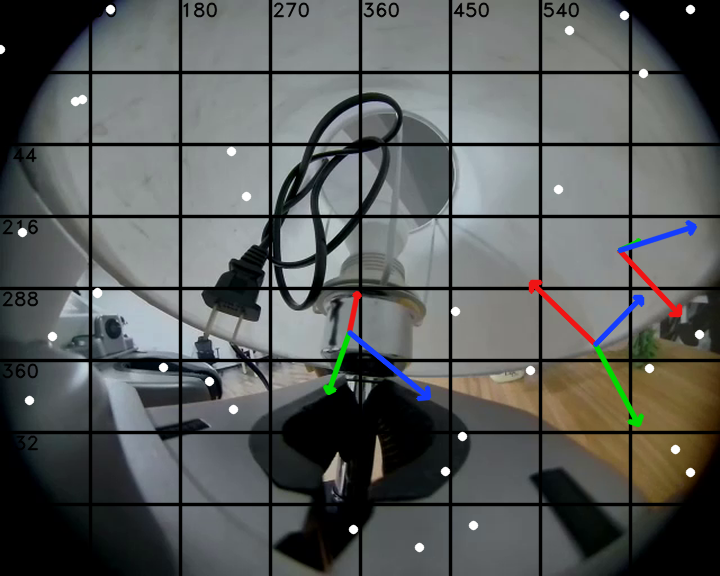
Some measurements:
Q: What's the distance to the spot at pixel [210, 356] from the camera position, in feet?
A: 13.0 ft.
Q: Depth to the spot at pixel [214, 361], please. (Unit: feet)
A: 13.0 ft.
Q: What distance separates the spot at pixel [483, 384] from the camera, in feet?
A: 1.7 ft.
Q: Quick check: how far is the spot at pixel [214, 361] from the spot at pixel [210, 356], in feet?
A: 0.7 ft.
